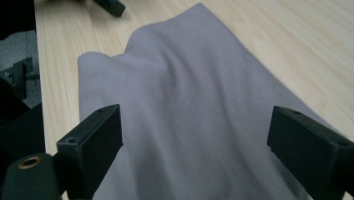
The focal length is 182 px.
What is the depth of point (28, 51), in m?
1.294
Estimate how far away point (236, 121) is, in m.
0.143
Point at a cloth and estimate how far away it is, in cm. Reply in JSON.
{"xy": [188, 108], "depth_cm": 14.4}
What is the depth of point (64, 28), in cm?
25.7
